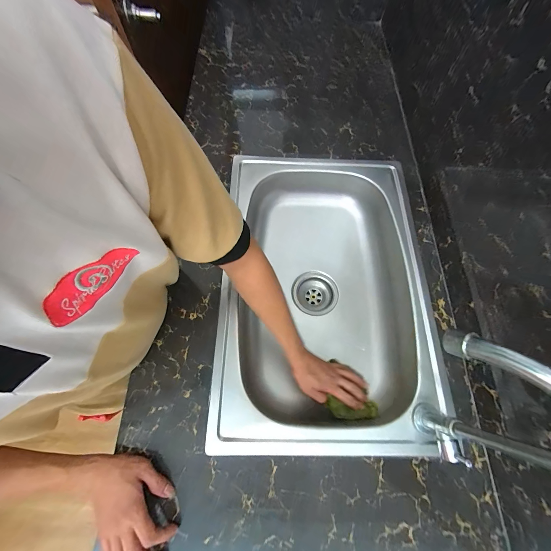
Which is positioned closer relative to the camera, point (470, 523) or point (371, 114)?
point (470, 523)

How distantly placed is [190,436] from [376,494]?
299 mm

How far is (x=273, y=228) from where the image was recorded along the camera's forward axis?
680mm

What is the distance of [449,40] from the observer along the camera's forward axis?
1.726 feet

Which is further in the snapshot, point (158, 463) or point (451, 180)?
point (451, 180)

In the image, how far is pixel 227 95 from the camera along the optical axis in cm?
72.2

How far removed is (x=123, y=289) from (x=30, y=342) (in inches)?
2.97

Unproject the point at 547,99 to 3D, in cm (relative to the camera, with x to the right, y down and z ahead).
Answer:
(34.9, -22.5, 32.6)

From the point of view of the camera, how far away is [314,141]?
0.661m

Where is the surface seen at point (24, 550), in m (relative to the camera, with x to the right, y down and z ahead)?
(-0.988, 1.082, 1.005)

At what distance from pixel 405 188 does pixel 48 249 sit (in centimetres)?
65.7

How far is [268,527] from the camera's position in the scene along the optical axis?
0.370m

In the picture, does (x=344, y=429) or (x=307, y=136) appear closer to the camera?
(x=344, y=429)

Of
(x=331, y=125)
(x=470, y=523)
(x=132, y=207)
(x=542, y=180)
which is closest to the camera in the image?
(x=132, y=207)

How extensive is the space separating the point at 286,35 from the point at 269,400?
1085 mm

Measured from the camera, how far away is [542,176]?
1.101ft

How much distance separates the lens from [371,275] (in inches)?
26.02

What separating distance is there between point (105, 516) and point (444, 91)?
0.920 meters

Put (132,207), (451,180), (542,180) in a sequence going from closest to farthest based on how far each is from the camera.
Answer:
(132,207) → (542,180) → (451,180)

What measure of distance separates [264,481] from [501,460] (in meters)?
0.356

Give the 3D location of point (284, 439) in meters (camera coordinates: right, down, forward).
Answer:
(0.014, 0.258, 0.402)

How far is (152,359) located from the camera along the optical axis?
0.447 meters

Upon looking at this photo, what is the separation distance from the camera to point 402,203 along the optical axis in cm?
59.1
